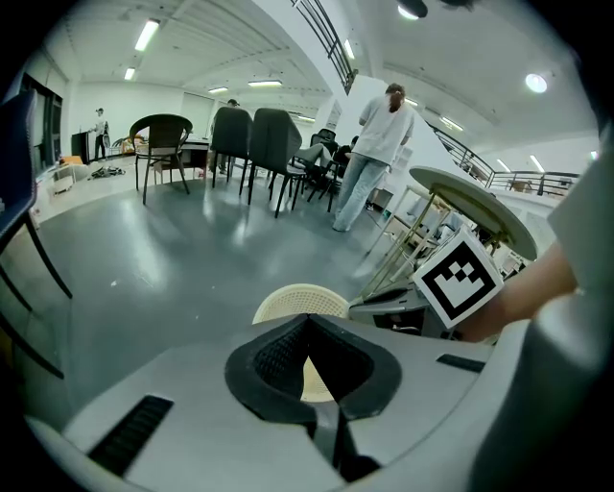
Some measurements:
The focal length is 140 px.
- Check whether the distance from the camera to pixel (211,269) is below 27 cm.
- No
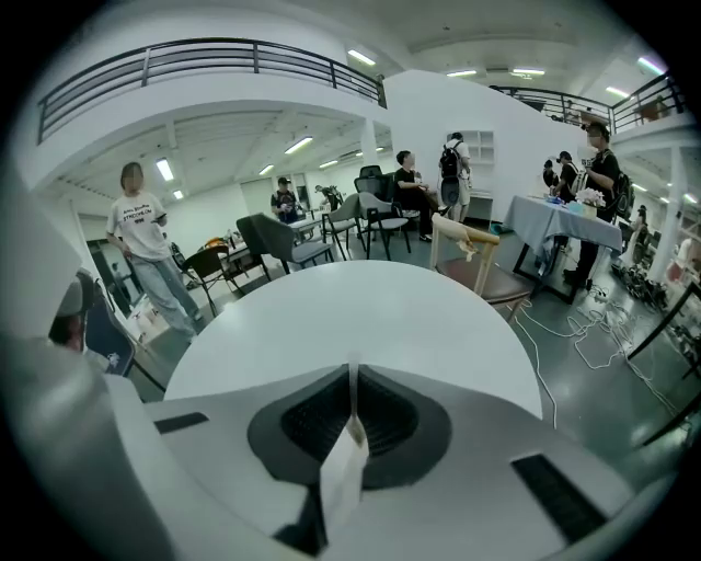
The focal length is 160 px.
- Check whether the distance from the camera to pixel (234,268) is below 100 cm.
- No
